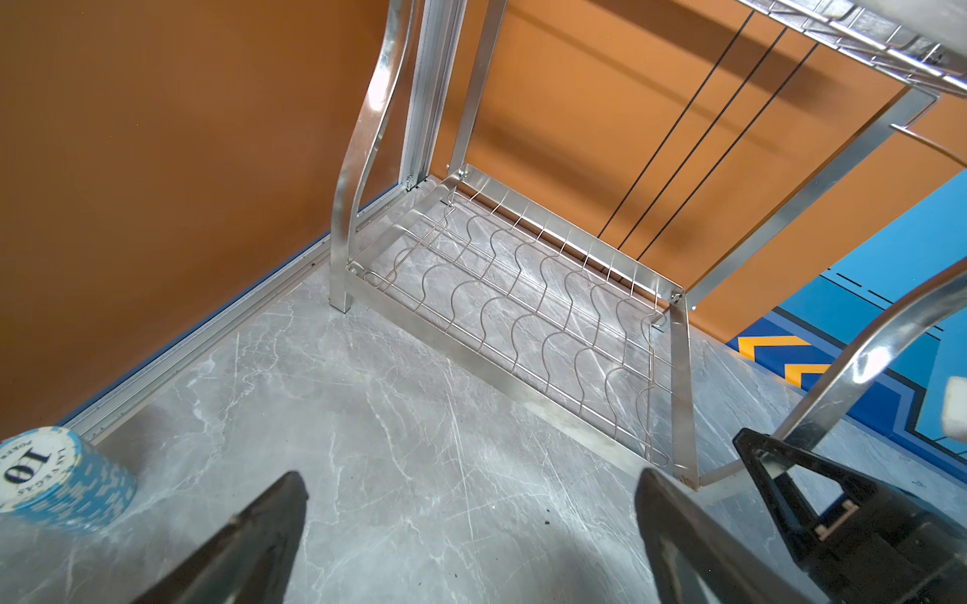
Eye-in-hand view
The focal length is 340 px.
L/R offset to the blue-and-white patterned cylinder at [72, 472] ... Left: 21.5 cm
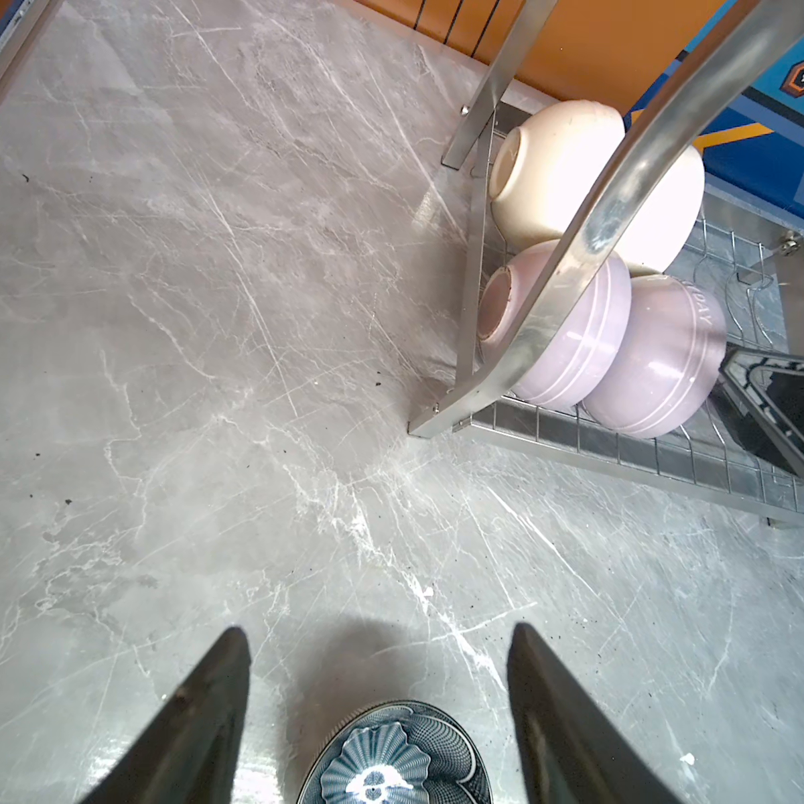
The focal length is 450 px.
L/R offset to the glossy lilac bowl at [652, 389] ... Right: 17.5 cm
